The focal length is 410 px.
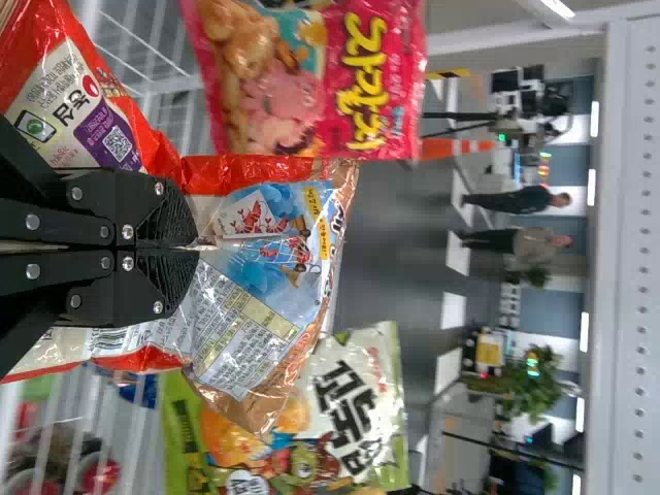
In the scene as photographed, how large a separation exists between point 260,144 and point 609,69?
1.089 feet

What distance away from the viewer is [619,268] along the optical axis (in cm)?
34.0

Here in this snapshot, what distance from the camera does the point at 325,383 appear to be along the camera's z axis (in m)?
0.39

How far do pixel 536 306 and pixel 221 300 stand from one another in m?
7.28

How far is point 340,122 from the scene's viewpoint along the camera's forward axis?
41.3 centimetres

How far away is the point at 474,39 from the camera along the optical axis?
42.9 centimetres

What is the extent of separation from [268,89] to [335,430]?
1.070 feet

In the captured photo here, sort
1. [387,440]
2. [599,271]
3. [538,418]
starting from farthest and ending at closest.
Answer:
1. [538,418]
2. [387,440]
3. [599,271]

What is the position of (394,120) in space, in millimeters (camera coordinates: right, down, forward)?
(63, -133, 430)

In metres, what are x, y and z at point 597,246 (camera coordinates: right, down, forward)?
(0.229, 0.002, 0.351)

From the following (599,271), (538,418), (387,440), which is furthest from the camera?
(538,418)

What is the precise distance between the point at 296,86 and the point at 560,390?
6953 millimetres

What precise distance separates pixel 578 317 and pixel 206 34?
7236mm

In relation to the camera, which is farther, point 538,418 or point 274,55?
point 538,418

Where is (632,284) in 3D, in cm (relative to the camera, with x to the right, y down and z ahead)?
(24.8, 3.3, 33.5)

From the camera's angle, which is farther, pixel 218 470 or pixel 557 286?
pixel 557 286

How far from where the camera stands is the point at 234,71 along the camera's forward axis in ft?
1.20

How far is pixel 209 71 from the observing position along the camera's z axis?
375mm

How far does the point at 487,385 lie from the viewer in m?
6.29

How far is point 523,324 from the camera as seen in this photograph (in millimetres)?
6625

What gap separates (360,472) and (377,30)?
42.7 cm

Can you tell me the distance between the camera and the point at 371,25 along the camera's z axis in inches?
15.05
